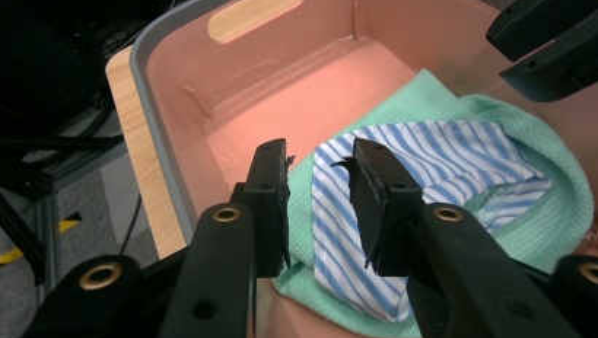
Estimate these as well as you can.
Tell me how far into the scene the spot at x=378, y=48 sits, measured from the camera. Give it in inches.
~11.0in.
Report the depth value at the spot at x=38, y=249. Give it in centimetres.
~100.4cm.
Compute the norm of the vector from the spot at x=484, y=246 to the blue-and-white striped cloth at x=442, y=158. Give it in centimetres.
~13.9cm.
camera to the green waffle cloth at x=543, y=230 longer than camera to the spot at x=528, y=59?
Yes.
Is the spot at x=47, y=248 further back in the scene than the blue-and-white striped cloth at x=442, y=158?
Yes.
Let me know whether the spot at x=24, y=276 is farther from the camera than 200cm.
No.
